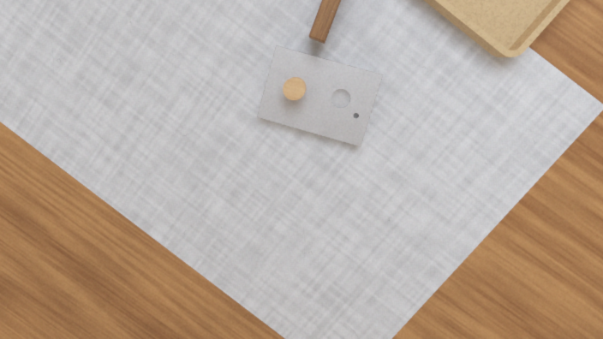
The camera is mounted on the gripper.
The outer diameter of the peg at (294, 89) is 0.02 meters.
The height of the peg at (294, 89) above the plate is 0.02 meters.
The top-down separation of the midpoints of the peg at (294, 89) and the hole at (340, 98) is 0.04 meters.
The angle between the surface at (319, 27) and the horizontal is 0°.
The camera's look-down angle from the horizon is 77°.
